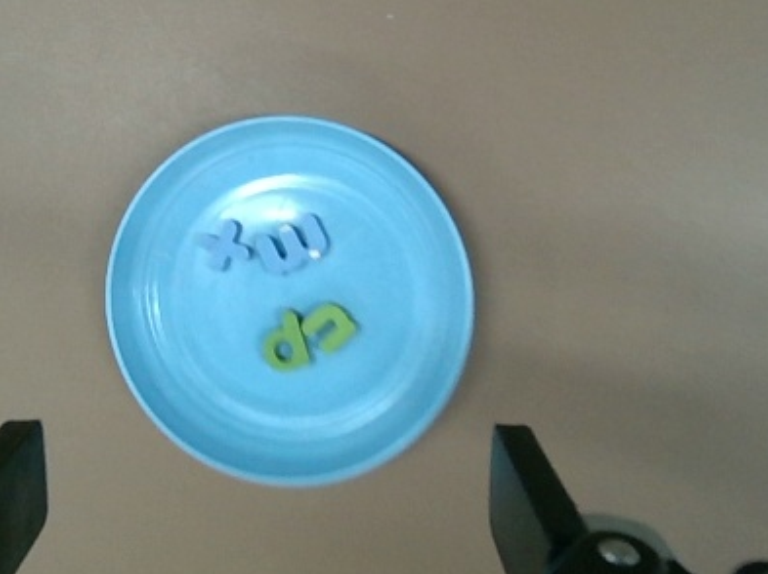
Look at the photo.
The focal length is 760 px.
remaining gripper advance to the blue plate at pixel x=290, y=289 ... 26.0 cm
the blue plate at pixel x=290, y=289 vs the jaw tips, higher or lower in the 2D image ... higher
